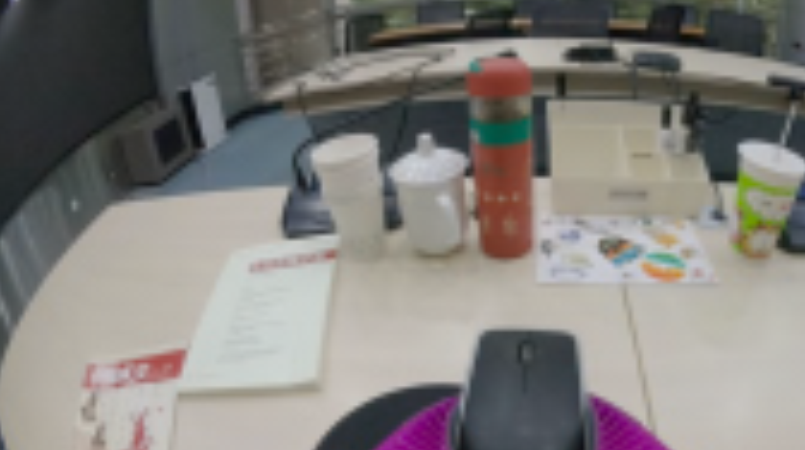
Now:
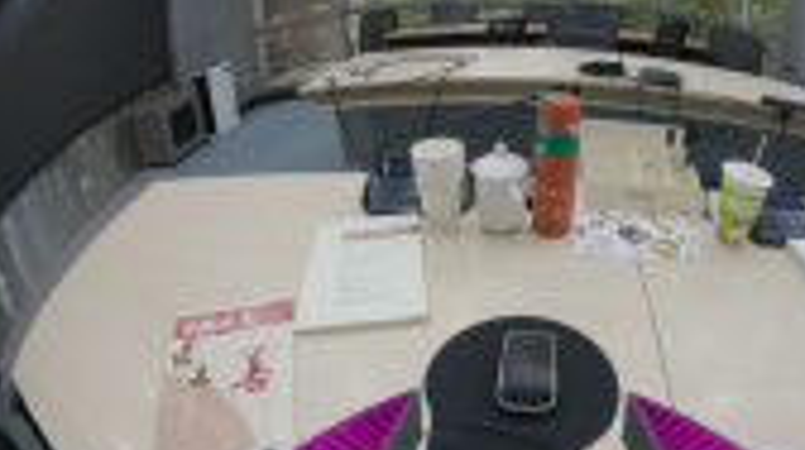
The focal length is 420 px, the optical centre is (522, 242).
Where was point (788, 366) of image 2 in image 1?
out of view
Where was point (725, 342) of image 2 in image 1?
[752, 412]
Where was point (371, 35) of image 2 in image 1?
[357, 39]
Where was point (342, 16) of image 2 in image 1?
[329, 22]
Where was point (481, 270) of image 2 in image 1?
[402, 311]
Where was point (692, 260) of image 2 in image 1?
[701, 282]
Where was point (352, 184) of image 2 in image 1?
[281, 199]
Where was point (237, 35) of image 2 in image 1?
[222, 48]
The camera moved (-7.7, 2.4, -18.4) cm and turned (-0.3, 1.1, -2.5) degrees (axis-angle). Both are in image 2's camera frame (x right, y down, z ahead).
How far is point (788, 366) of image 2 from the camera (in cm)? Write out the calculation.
Match in image 1: out of view, so can't triangulate
Depth by eye: about 44.7 cm
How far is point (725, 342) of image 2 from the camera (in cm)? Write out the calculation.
Match in image 1: (752, 412)
Lens distortion: too large to triangulate
Depth by eye: about 49.0 cm
